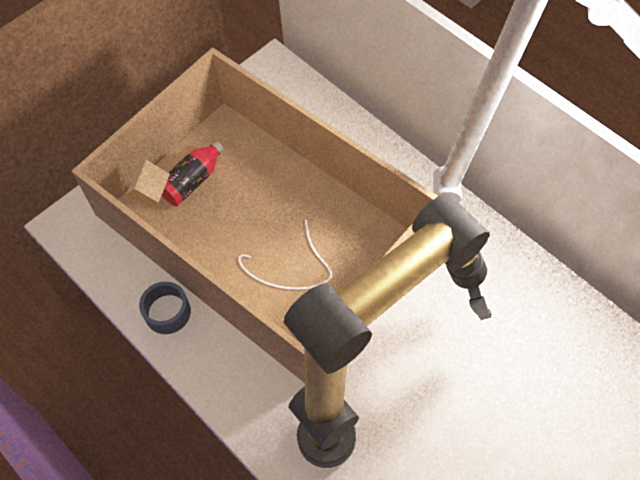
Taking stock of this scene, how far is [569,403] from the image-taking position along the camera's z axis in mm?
1546

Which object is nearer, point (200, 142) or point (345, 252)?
point (345, 252)

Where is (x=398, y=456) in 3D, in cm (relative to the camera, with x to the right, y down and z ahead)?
(14.2, 39.1, 151.1)

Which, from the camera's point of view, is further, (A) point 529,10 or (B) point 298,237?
(B) point 298,237

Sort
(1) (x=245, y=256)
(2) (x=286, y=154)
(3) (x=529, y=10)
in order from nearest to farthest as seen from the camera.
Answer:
(3) (x=529, y=10) → (1) (x=245, y=256) → (2) (x=286, y=154)

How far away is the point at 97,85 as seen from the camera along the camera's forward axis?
2.003m

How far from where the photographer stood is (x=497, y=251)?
1.703m

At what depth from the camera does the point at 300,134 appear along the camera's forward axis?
1.757 meters

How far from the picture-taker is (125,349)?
244.0cm

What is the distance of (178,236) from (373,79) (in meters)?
0.549

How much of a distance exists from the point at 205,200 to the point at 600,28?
1.826m

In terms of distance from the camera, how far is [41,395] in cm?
238.2

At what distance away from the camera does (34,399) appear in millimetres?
2377

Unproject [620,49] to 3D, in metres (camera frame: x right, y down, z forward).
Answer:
(1.044, -0.662, 2.906)

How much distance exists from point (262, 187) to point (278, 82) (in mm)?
290

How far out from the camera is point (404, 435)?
1.529m

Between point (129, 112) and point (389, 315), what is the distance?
938 millimetres

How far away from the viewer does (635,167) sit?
1.383 meters

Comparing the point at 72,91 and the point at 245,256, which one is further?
the point at 72,91

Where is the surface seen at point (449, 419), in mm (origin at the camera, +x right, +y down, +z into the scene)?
(238, 331, 1540)

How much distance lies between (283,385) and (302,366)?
104 millimetres

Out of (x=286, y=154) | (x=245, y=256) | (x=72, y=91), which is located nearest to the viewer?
(x=245, y=256)

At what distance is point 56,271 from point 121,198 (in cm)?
68.0
